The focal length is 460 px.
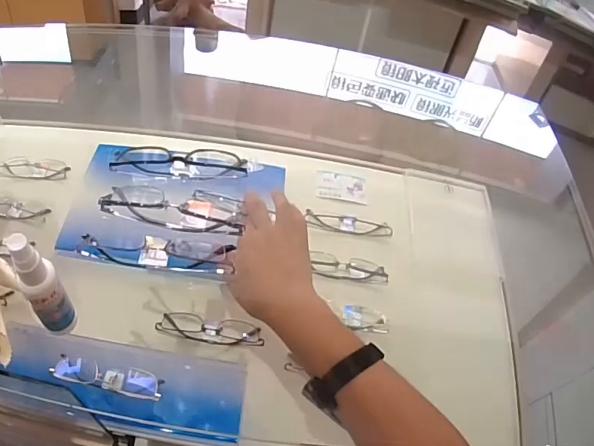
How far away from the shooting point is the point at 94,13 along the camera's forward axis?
1.655 m

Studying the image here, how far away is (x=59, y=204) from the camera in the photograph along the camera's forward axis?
0.653 m

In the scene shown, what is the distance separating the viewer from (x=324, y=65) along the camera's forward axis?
2.821 m

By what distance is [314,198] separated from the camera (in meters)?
0.746

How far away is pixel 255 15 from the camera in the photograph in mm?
1956

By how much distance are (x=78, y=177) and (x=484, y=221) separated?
27.56 inches

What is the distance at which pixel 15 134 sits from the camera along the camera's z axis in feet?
2.341

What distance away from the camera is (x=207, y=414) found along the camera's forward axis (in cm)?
49.0

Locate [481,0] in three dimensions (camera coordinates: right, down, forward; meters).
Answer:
(0.788, -0.928, 1.662)

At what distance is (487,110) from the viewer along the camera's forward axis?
2.922 m

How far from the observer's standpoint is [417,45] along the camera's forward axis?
6.403 feet

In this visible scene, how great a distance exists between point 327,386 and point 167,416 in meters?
0.199

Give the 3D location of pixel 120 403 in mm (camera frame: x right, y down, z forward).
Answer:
(-197, 204, 469)

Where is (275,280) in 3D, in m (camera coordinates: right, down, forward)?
(-0.022, 0.060, 0.474)
